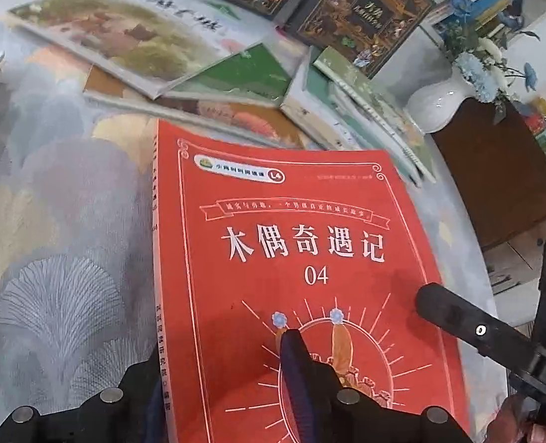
- less depth (the patterned grey tablecloth at pixel (57, 251) vs pixel (191, 119)): the patterned grey tablecloth at pixel (57, 251)
- deeper object, pixel (364, 232) vs pixel (71, 367): pixel (364, 232)
- deeper object, pixel (334, 55) vs pixel (162, 118): pixel (334, 55)
- the red paperback at pixel (295, 236) depth estimate: 157 mm
